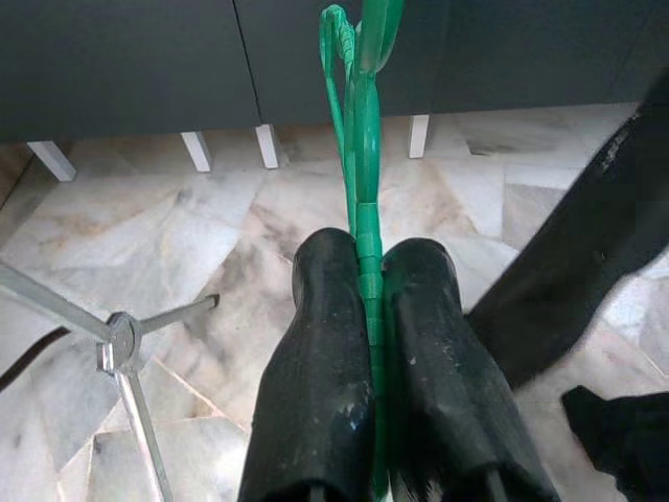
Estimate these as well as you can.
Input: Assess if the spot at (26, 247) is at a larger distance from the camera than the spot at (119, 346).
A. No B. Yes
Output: B
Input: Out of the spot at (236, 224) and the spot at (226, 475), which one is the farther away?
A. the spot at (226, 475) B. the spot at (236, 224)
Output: B
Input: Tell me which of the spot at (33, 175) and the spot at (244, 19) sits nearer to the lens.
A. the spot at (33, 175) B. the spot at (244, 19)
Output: B
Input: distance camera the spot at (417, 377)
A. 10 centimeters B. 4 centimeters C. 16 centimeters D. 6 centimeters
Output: D
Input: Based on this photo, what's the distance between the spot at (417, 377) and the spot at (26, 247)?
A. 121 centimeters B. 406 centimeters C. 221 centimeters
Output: A
